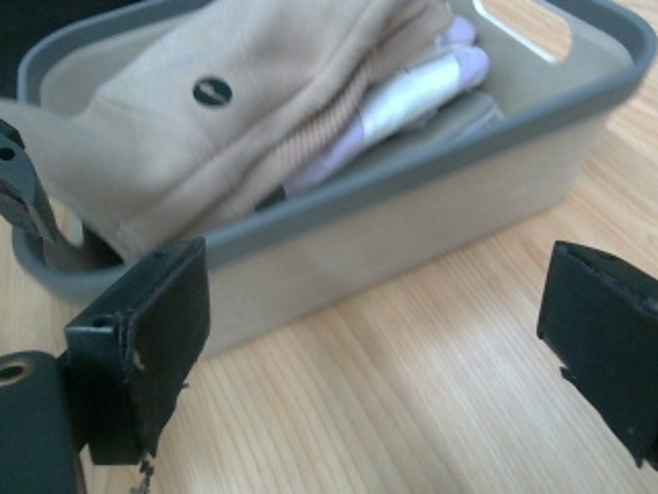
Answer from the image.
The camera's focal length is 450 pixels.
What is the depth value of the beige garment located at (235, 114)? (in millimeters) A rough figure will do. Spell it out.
One hundred seventy-six millimetres

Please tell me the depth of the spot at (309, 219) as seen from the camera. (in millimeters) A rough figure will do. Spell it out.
One hundred fifty-five millimetres

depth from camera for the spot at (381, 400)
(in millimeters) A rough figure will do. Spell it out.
One hundred ninety-five millimetres

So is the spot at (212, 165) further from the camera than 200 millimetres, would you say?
Nope

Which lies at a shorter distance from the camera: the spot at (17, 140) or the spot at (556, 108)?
The spot at (17, 140)

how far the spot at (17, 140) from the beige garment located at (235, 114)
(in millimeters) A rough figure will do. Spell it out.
Ninety-one millimetres

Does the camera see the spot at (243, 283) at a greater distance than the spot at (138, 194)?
Yep

